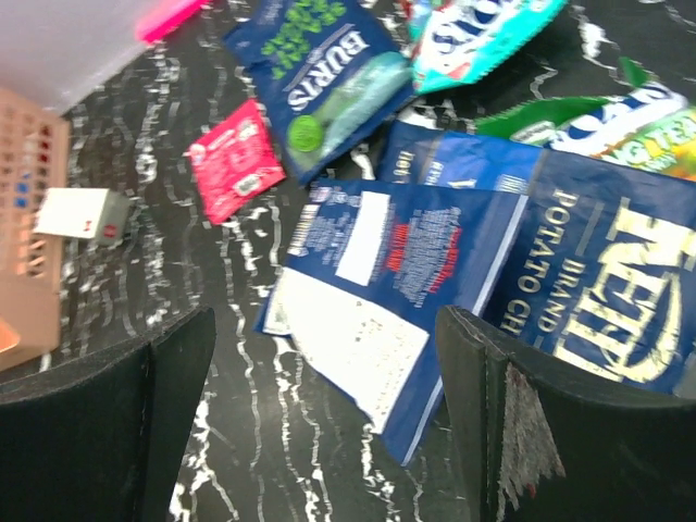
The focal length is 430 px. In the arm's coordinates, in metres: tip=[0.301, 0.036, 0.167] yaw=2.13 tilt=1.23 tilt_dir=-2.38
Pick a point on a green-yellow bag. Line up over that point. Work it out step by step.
Green-yellow bag: pixel (642, 120)
Where the gripper would land: (408, 338)
Offset right in the image ≈ 0.122 m
Offset up in the image ≈ 0.102 m
Image right, in the arm's axes = (cos(yaw), sin(yaw)) = (cos(2.13), sin(2.13)) = (-0.531, 0.848)
Image up, in the arm's axes = (-sin(yaw), cos(yaw)) = (-0.848, -0.531)
Move = offset right × image right + offset up × image up = 0.122 × (-0.531, 0.848) + 0.102 × (-0.848, -0.531) = (-0.151, 0.049) m
New position = tip + move = (0.301, 0.036) + (-0.151, 0.049) = (0.150, 0.085) m
Length of the move = √((-0.151)² + 0.049²) = 0.159 m
Lined up before moving (within 0.02 m)? 0.159 ≥ 0.02, so no
